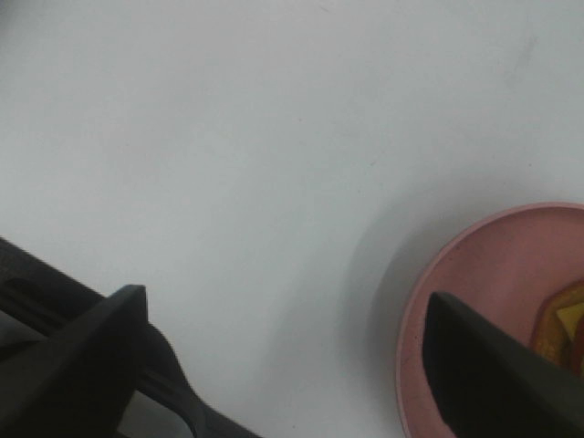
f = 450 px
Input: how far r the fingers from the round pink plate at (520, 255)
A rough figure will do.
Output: I estimate 24 centimeters.
